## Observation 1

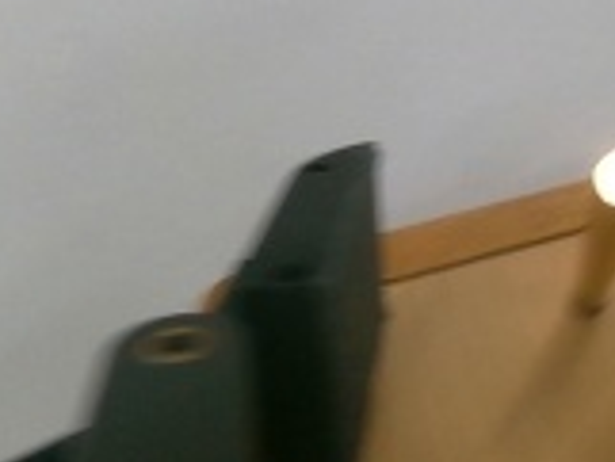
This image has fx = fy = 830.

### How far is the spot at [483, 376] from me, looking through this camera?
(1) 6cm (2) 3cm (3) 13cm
3

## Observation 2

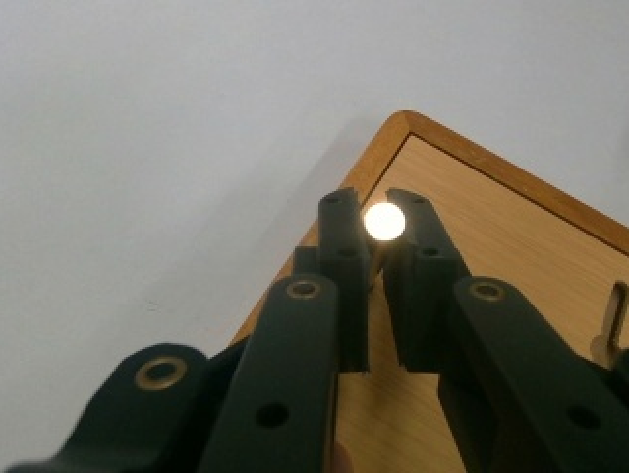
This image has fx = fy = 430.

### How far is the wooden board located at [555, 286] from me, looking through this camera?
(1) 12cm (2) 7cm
1

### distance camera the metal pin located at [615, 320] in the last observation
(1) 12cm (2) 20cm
1

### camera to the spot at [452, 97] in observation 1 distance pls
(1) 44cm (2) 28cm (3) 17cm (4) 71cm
3

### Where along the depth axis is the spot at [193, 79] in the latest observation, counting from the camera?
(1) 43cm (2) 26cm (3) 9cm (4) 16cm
4

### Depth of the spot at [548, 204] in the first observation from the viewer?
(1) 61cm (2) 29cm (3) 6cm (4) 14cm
4

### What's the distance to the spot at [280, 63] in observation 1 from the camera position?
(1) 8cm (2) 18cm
2

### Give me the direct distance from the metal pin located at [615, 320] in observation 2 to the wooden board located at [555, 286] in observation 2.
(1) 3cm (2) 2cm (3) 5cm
2

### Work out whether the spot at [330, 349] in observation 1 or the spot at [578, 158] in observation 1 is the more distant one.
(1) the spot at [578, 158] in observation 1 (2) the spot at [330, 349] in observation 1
1

